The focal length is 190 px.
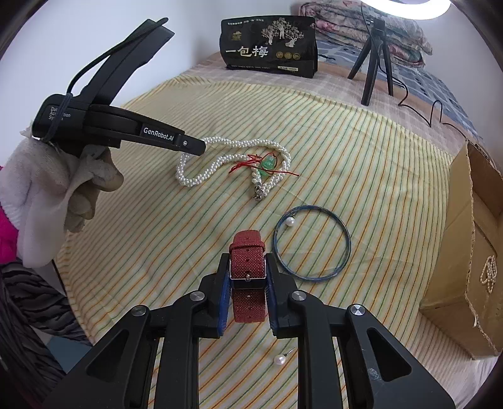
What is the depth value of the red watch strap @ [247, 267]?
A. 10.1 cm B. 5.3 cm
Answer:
A
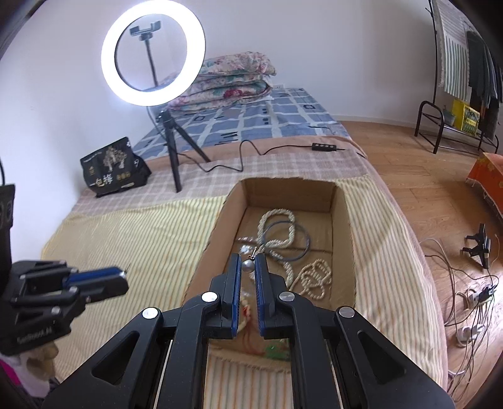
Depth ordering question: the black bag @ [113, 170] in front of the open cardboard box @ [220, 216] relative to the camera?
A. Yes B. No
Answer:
B
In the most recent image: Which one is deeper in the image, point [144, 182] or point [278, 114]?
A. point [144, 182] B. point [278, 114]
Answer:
B
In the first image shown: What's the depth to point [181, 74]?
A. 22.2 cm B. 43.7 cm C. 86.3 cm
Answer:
B
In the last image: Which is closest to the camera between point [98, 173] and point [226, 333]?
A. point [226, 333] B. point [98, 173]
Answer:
A
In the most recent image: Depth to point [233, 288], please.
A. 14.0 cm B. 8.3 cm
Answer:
B
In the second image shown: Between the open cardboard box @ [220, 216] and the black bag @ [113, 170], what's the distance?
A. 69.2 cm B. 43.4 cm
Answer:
B
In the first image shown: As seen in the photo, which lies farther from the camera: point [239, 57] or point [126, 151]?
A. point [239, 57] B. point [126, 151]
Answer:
A
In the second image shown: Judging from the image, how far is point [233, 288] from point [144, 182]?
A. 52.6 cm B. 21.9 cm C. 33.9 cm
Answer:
A
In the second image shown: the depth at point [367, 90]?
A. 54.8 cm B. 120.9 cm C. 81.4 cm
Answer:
B
